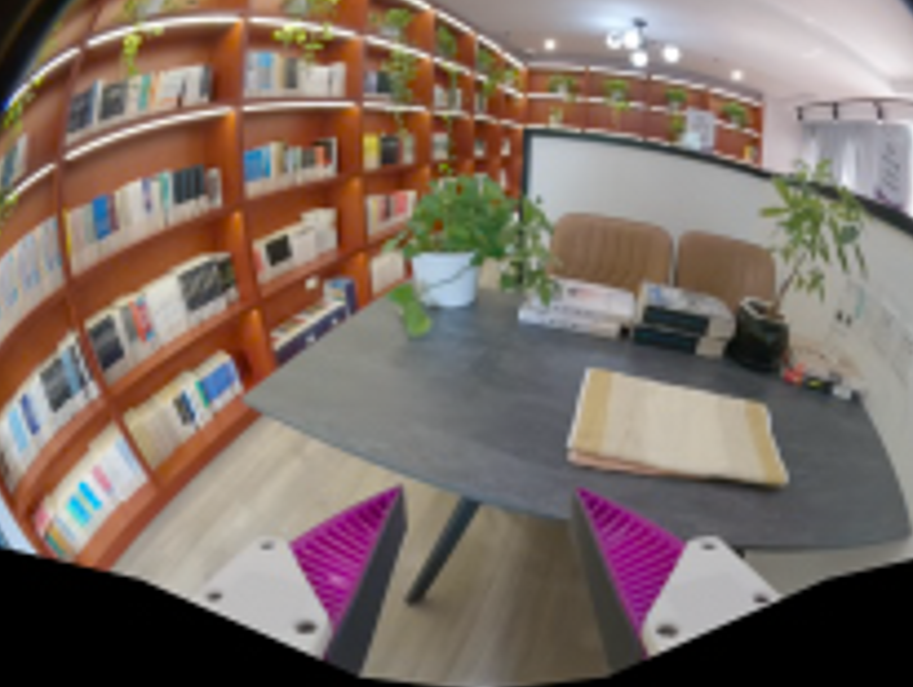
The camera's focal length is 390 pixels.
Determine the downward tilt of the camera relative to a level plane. 30 deg
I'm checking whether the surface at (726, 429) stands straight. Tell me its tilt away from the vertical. 89 deg
